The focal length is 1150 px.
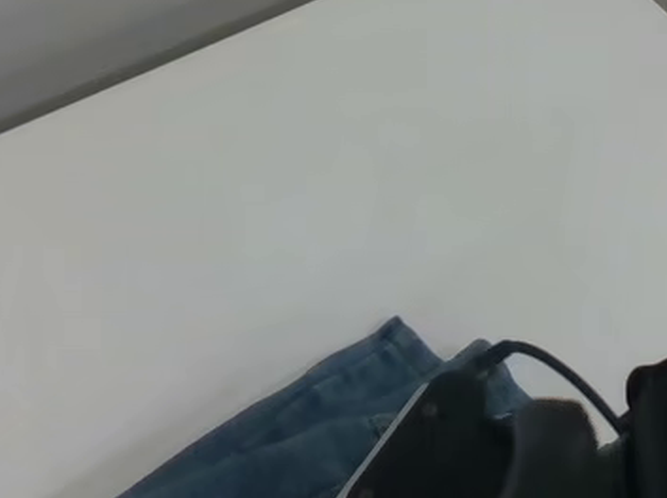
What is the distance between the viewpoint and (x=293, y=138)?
2.366 feet

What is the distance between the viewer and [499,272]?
2.311 feet

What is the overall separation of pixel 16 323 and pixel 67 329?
24 millimetres

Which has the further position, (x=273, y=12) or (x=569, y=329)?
(x=273, y=12)

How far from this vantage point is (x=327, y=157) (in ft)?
2.36

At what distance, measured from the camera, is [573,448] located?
0.11 metres

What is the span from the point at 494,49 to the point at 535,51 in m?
0.03

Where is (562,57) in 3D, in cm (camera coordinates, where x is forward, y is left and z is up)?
(83.4, -16.7, 14.1)

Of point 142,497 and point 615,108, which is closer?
point 142,497

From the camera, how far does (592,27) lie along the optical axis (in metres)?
0.86

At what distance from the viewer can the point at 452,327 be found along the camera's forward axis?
671 millimetres

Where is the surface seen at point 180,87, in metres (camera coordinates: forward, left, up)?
(0.720, 0.093, 0.099)

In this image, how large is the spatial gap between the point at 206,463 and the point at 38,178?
198 millimetres

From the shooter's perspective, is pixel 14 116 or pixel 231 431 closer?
pixel 231 431

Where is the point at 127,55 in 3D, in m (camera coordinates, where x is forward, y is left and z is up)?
(0.871, 0.151, 0.143)

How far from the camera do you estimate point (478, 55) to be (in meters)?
0.81

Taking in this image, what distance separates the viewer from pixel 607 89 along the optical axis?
0.83 meters

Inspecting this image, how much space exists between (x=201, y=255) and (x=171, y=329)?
2.05 inches

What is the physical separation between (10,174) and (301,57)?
20.7 centimetres

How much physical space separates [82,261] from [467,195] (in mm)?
244

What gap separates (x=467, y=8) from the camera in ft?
2.74
